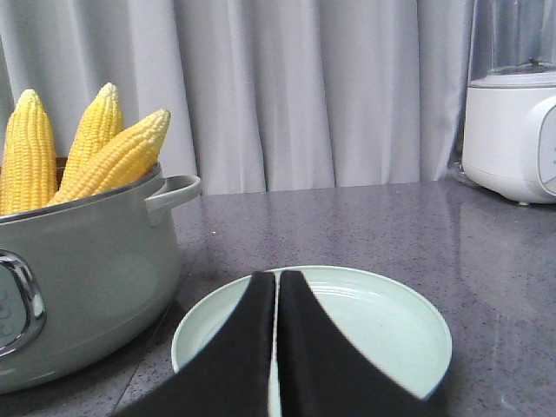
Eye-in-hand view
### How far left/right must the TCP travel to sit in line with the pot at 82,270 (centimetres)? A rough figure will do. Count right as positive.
-13

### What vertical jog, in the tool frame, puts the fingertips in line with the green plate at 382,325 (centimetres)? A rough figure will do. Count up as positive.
-15

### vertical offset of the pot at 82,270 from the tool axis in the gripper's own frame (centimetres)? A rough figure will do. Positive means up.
-8

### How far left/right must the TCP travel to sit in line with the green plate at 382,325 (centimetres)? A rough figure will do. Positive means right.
8

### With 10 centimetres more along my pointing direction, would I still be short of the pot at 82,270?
Yep

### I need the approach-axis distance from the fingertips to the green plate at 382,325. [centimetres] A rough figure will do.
18

